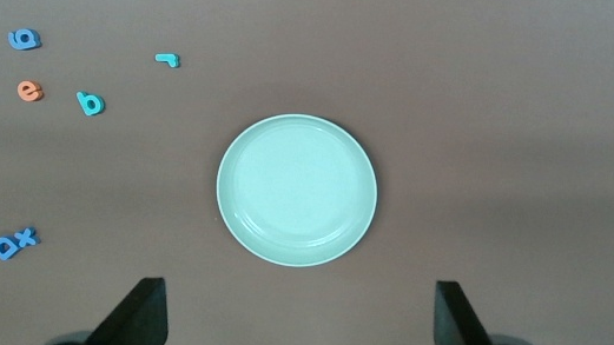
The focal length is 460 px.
Quick one: is the blue plate at 297,183 under 50 centimeters wide?
Yes.
Where along the depth axis is the blue plate at 297,183, counting from the camera in centimetres?
Approximately 58.0 centimeters.
